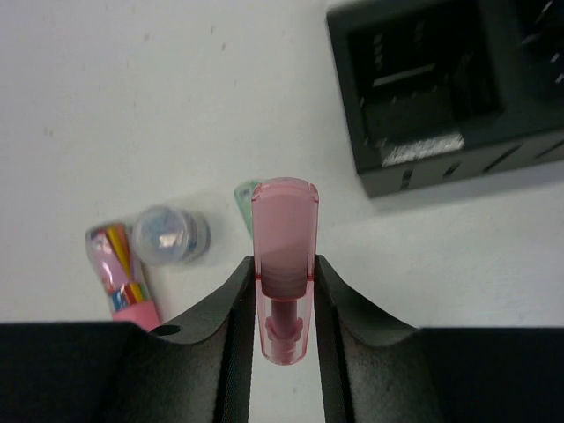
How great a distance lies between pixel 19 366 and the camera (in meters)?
0.032

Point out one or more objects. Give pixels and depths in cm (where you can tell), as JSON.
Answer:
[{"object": "pale bench", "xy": [176, 88], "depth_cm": 40.4}, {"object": "stubby translucent pink marker", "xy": [284, 220], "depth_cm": 13.9}, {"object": "black mesh organiser box", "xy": [458, 167]}]

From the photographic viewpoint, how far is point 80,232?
0.426m

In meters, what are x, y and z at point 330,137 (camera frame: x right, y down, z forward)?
(0.041, -0.079, 0.348)

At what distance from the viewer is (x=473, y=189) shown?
12.12 inches

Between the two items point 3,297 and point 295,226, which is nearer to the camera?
point 295,226

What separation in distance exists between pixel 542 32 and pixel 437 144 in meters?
0.145

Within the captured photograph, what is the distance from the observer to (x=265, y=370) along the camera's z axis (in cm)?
34.6

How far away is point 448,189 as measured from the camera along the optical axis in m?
0.313

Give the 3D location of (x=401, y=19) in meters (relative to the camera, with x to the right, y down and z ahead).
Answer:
(0.070, -0.123, 0.213)

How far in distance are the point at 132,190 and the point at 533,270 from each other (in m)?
0.417

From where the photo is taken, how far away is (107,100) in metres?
0.431

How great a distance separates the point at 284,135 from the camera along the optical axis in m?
0.362

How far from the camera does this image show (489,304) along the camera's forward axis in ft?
0.974

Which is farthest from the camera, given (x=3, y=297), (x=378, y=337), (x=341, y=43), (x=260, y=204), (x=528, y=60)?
(x=3, y=297)

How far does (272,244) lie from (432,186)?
0.716ft

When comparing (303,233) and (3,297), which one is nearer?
(303,233)

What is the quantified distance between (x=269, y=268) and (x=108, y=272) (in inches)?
11.14
